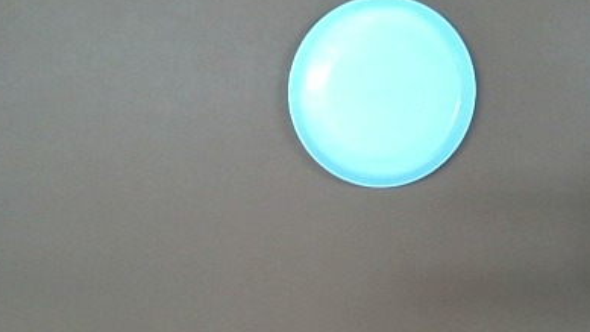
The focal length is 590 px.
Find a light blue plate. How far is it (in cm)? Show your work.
Pixel: (381, 76)
Edges: (288, 91), (475, 91)
Size in pixels = 475 − 288 = 187 px
Physical size ≈ 18.5 cm
Depth = focal length × physical size / size in pixels = 590 × 18.5 / 187 = 58.4 cm
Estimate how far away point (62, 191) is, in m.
0.635
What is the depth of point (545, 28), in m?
0.578
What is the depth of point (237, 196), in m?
0.627
